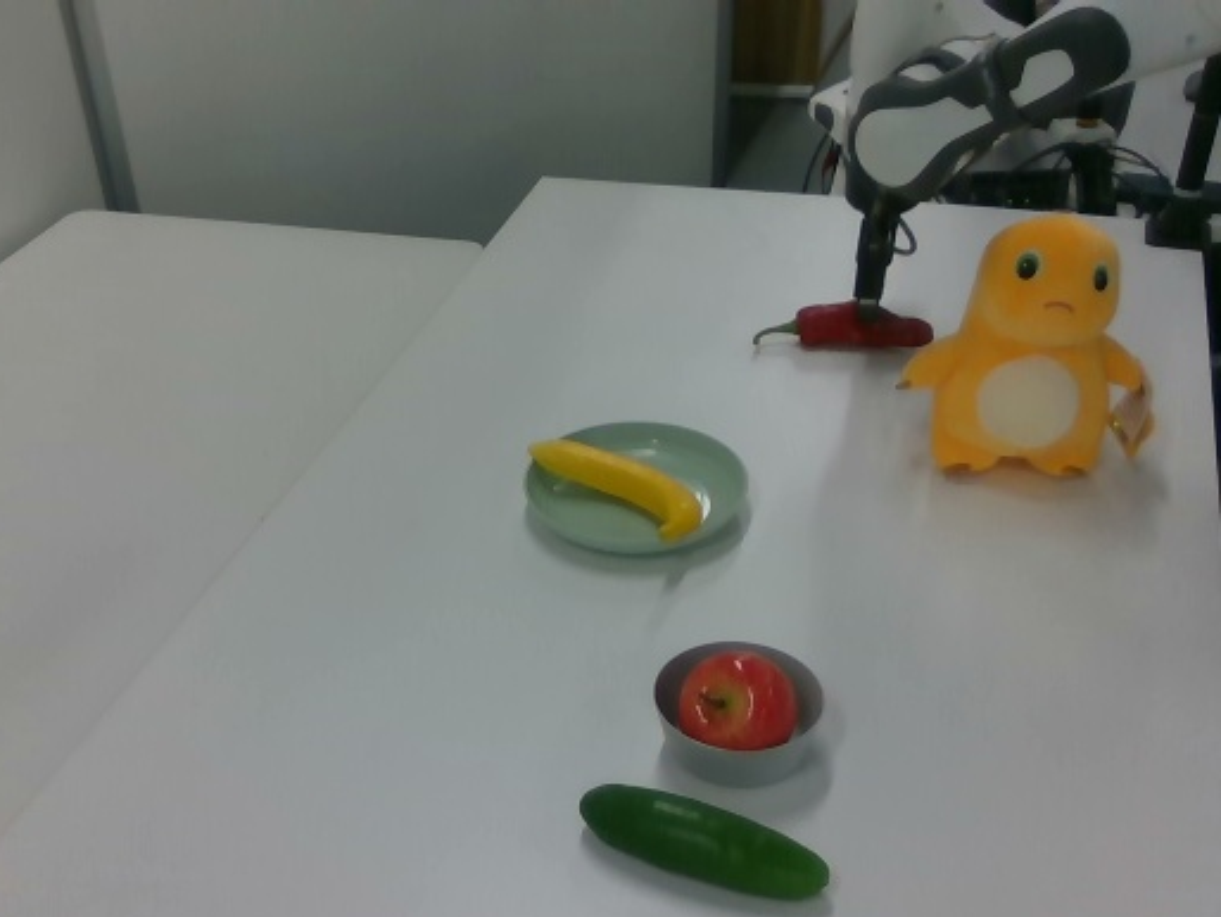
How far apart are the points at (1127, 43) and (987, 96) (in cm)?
10.9
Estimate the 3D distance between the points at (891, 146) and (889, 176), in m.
0.030
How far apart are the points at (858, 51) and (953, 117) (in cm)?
17.1
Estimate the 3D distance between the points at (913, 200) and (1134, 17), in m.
0.368
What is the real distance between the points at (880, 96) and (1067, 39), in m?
0.174
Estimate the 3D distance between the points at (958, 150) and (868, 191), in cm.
21.8
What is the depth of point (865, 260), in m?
1.401
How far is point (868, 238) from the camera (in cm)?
141.5
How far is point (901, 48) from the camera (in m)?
1.250
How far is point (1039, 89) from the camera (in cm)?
108.4
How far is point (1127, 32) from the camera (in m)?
1.030
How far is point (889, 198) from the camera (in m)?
1.379
